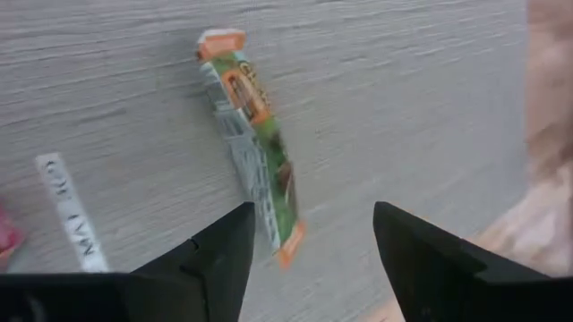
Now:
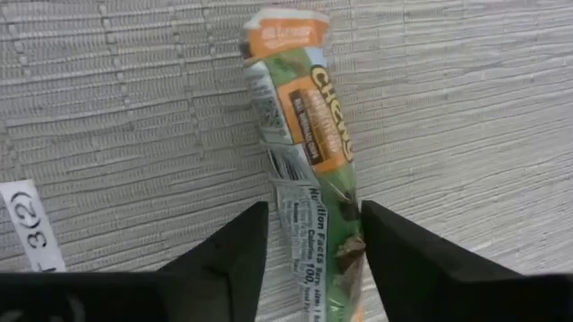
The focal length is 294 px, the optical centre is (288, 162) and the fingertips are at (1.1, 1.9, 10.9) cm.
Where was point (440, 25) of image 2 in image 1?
[319, 33]
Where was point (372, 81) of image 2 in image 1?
[280, 72]
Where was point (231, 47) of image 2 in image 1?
[186, 55]
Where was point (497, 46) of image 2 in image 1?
[359, 44]
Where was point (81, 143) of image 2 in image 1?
[90, 125]
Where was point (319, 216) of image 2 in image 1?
[261, 155]
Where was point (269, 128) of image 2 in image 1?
[220, 101]
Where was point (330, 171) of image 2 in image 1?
[261, 122]
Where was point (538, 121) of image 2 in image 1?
[399, 92]
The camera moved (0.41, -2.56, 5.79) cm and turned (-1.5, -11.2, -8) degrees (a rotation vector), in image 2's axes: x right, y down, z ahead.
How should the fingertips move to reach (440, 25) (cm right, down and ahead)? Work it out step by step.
Match in image 1: (319, 33)
Lens distortion: small
Corrected for the turn = (319, 33) rotated by (1.5, 11.2, 8) degrees = (399, 27)
Shift in x = 399 - 440 = -41 px
Pixels from centre = 399 - 288 = 111 px
Depth = (focal length * move right - pixels from centre * move ahead) / shift = (294 * 0.41 - 111 * 5.79) / (-41) = (120.54 - 642.69) / (-41) = -522.15 / (-41) = 12.7 cm
Right of the camera: about 6.7 cm
Down from the camera: about -6.0 cm
Offset = (right, down, depth) - fingertips = (6.7, -6.0, 12.7) - (1.1, 1.9, 10.9) = (5.6, -7.9, 1.8) cm
Is that point where the fingertips would close? no
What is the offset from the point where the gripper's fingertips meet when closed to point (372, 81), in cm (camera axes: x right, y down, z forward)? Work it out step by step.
Match in image 1: (280, 72)
Lens distortion: small
Corrected for the turn = (280, 72) rotated by (1.5, 11.2, 8) degrees = (352, 66)
Shift in x = 352 - 372 = -20 px
Pixels from centre = 352 - 288 = 64 px
Depth = (focal length * move right - pixels from centre * move ahead) / shift = (294 * 0.41 - 64 * 5.79) / (-20) = (120.54 - 370.56) / (-20) = -250.02 / (-20) = 12.5 cm
Right of the camera = (x - centre x) * depth / focal length = (372 - 288) * 12.5 / 294 = 3.6 cm
Down from the camera = (y - centre y) * depth / focal length = (81 - 162) * 12.5 / 294 = -3.4 cm
Offset = (right, down, depth) - fingertips = (3.6, -3.4, 12.5) - (1.1, 1.9, 10.9) = (2.5, -5.3, 1.6) cm
Is that point where the fingertips would close? no
